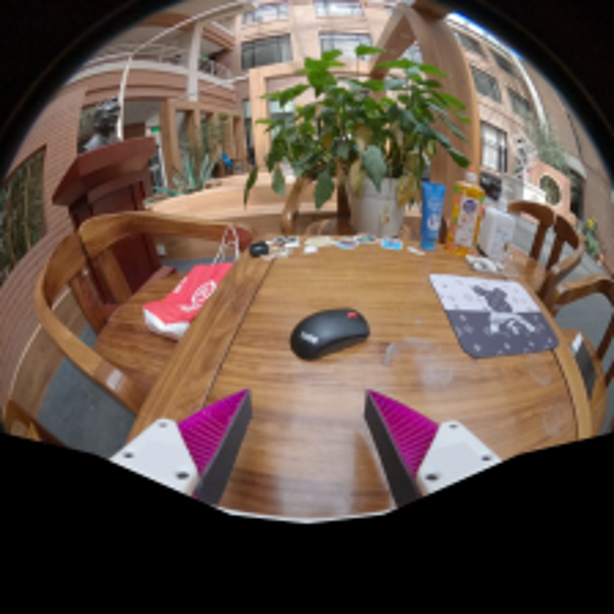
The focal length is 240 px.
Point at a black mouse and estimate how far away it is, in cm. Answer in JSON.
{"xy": [322, 333], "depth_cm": 27.4}
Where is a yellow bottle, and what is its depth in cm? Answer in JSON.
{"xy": [467, 195], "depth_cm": 39.9}
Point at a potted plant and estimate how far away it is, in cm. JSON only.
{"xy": [333, 127], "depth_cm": 68.7}
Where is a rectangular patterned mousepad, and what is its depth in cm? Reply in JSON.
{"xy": [489, 319], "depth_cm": 30.1}
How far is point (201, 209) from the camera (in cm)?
202.1
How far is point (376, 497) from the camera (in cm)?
14.3
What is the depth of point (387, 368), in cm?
25.6
